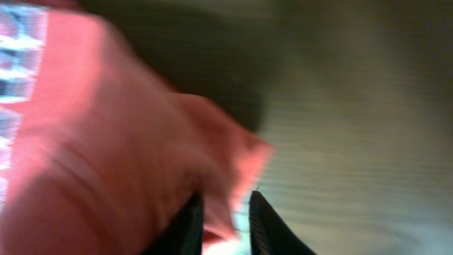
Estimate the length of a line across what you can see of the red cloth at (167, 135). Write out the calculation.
Physical size ≈ 14.9 cm
Edge pixels: (18, 132), (257, 138)
Apparent size = sqrt((257 - 18)^2 + (138 - 132)^2) = 239 px
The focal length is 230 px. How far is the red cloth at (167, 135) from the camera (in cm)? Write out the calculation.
Depth = focal length * physical size / apparent size = 230 * 14.9 / 239 = 14.3 cm
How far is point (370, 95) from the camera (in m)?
0.15
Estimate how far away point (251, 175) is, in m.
0.15
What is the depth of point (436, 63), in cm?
14.7
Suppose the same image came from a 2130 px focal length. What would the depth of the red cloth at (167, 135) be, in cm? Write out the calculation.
Depth = focal length * physical size / apparent size = 2130 * 14.9 / 239 = 132.8 cm
